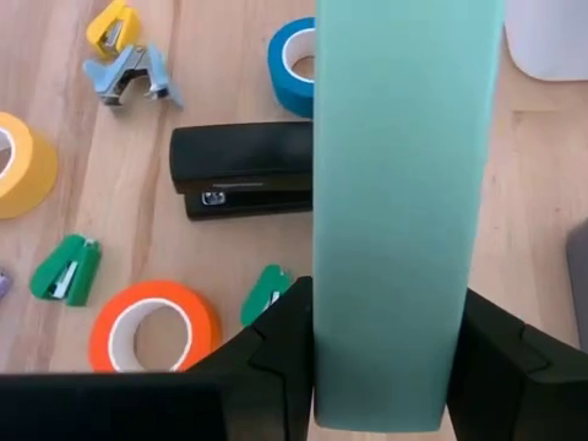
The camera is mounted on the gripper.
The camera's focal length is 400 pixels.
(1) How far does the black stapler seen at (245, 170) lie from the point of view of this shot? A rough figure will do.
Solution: about 203 millimeters
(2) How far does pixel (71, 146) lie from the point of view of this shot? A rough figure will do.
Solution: about 273 millimeters
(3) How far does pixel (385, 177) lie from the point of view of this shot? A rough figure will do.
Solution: about 69 millimeters
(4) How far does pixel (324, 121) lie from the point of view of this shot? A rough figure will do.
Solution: about 68 millimeters
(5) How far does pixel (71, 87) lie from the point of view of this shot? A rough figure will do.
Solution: about 288 millimeters
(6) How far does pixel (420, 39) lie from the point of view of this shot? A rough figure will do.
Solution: about 62 millimeters
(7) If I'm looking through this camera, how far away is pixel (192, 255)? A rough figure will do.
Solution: about 245 millimeters
